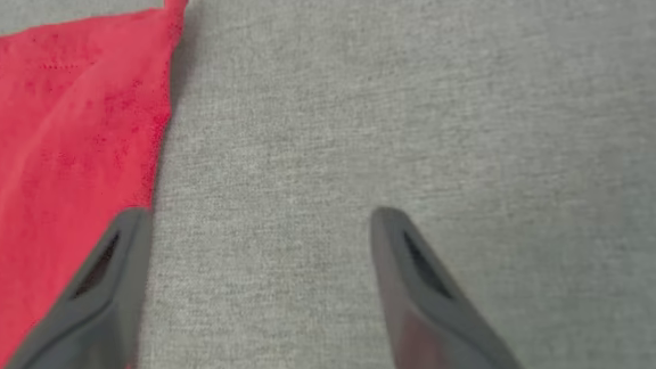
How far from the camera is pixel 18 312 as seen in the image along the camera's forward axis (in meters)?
0.189

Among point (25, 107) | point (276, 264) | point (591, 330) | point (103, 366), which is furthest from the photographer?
point (25, 107)

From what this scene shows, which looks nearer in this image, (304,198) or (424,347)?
(424,347)

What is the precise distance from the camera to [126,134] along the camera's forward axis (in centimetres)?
20.2

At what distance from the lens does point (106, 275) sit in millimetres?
85

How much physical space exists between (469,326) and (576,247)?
0.295 feet

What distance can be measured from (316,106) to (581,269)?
0.307ft

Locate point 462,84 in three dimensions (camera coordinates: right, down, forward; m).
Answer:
(0.042, -0.032, 0.182)

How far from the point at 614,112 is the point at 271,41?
4.45 inches

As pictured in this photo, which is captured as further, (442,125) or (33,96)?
(33,96)

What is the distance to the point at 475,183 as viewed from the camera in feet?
0.560

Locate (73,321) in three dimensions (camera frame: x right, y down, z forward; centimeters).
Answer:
(-3.6, 2.0, 7.5)

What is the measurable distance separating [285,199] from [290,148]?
18 mm

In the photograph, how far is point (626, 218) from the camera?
0.523 ft

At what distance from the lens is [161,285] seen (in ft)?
0.594

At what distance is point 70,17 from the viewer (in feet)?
0.781

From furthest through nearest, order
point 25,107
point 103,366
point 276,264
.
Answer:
point 25,107, point 276,264, point 103,366

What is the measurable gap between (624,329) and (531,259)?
2.8 centimetres

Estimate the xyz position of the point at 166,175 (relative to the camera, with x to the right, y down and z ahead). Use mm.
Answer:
(-58, -3, 195)

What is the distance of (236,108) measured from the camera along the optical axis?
0.198 meters

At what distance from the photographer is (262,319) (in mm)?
171

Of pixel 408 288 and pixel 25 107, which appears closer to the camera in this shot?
pixel 408 288

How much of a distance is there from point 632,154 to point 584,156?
1.2 centimetres
